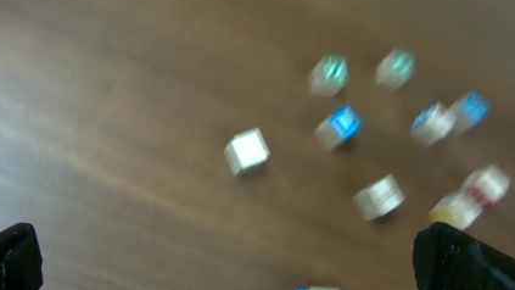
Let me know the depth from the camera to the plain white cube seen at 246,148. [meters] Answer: 0.398 metres
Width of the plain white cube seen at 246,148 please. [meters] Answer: 0.041 metres
